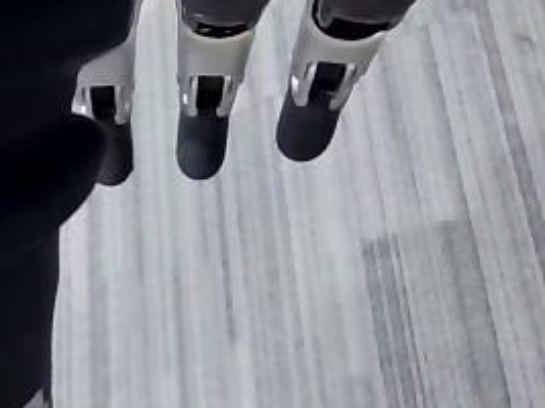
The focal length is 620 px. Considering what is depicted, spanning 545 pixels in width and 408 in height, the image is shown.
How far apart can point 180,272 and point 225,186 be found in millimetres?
114

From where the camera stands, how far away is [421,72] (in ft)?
2.26

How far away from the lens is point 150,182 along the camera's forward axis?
81.3 cm

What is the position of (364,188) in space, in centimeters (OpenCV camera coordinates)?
(8.7, -1.3, 67.2)

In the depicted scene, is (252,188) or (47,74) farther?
(252,188)

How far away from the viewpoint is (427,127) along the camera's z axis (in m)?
0.67

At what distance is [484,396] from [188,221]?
1.205 feet

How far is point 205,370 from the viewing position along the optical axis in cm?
67.6

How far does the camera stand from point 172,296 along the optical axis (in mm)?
730

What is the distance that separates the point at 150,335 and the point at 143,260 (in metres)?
0.10

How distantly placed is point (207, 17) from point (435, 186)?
1.713 ft

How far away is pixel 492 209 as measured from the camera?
0.61 meters

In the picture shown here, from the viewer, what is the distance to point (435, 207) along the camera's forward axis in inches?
25.04

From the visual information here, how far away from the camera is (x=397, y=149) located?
0.67 m

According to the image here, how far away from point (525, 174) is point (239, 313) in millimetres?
289

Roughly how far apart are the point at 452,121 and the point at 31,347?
63.0cm

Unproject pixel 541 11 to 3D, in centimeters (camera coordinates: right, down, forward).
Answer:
(22.9, -16.6, 65.9)

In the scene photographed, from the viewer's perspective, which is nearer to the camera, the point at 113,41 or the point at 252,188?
the point at 113,41

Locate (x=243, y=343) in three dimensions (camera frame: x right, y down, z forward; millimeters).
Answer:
(-28, 150, 667)

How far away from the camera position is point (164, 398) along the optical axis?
27.07 inches

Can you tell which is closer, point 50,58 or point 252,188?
point 50,58
